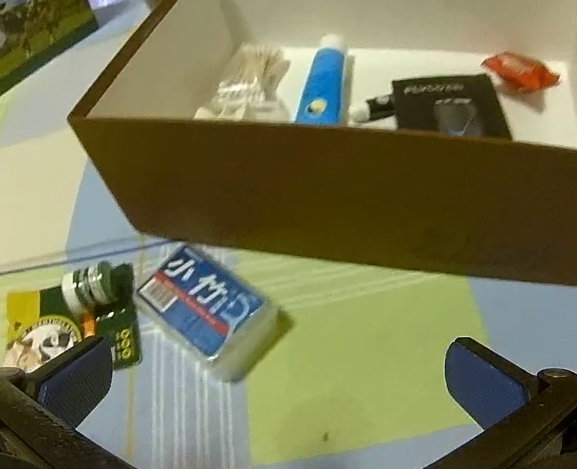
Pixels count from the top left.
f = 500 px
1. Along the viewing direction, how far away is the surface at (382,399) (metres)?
Roughly 0.265 m.
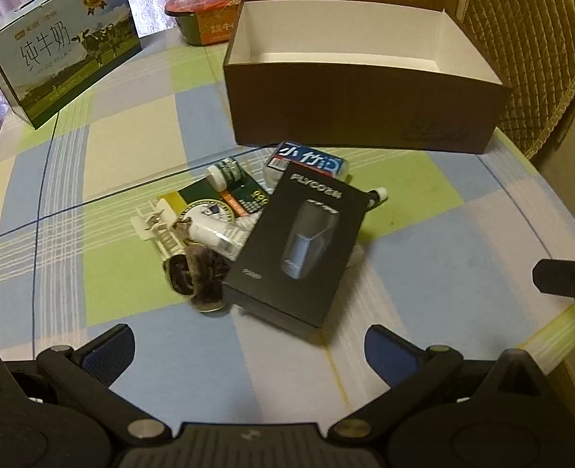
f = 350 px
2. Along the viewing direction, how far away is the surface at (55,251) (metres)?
Roughly 0.347 m.
